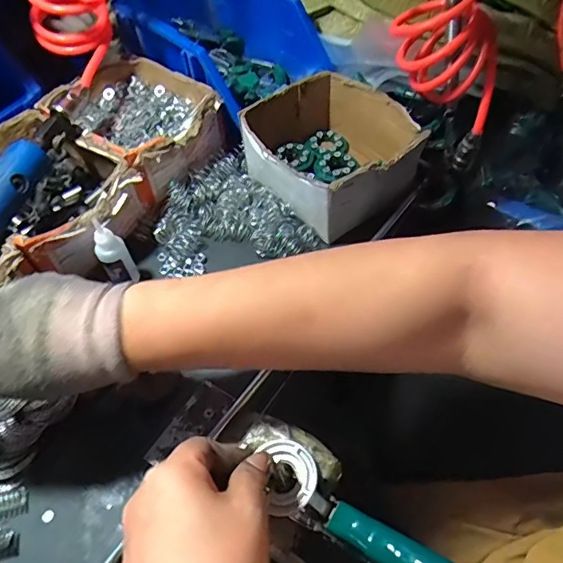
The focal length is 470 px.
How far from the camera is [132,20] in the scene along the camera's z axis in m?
0.518

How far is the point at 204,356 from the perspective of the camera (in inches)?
11.54

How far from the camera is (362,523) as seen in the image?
0.984 ft

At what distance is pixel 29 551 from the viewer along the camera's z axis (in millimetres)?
327

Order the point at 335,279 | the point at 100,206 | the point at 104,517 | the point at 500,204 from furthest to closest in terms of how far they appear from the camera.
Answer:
the point at 500,204 → the point at 100,206 → the point at 104,517 → the point at 335,279

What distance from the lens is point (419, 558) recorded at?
27.7cm

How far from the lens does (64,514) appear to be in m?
0.340

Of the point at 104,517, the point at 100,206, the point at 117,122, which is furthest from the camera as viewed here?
the point at 117,122

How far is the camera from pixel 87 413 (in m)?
0.388

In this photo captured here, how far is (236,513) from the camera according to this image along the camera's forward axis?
0.219 meters

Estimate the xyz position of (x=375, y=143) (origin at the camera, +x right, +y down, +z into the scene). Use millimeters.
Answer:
(99, -145, 501)

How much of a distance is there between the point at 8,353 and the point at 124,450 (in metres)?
0.152

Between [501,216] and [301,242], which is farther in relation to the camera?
[501,216]

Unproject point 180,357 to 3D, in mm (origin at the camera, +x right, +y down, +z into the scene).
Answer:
(-62, 47, 292)

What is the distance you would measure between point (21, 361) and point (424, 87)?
0.426 metres

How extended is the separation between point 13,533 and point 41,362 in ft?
0.473

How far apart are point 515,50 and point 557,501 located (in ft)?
1.568

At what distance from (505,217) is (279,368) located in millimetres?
414

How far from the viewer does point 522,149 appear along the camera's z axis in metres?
0.606

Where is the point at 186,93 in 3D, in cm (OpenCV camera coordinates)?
(-10.2, -20.0, 50.6)

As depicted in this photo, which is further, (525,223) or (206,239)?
(525,223)

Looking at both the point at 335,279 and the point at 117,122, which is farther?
the point at 117,122

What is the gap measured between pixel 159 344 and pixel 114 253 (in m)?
0.157
